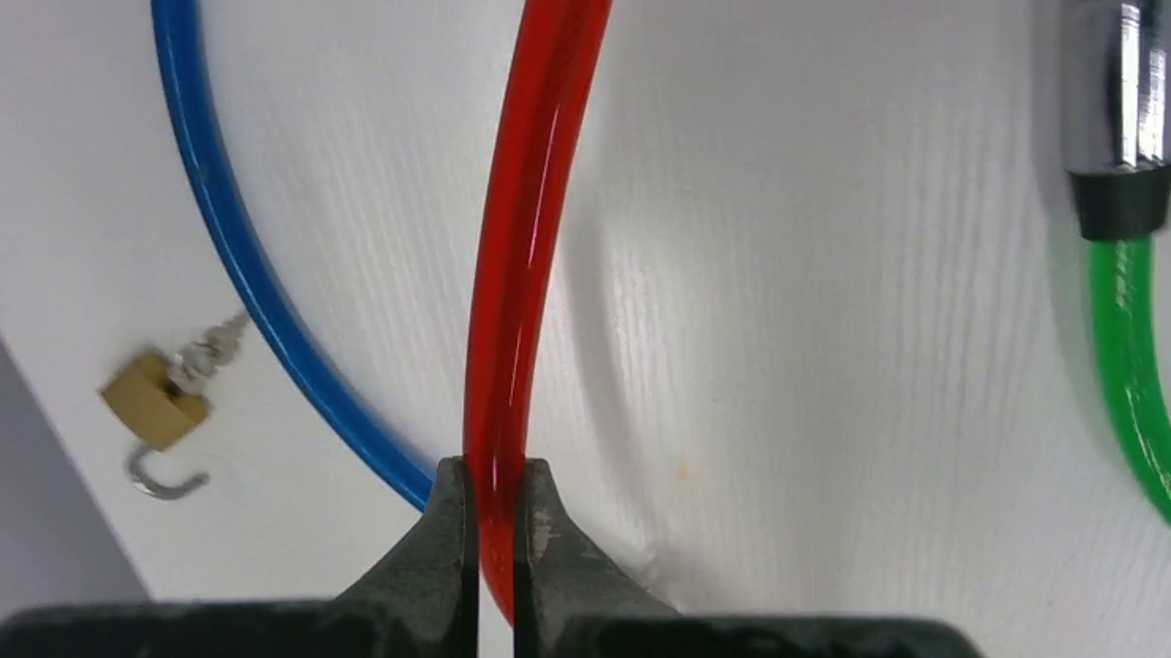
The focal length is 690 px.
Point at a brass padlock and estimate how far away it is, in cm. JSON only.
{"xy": [157, 410], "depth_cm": 28.1}
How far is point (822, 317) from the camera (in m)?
0.216
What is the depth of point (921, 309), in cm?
20.9
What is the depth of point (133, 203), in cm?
24.8
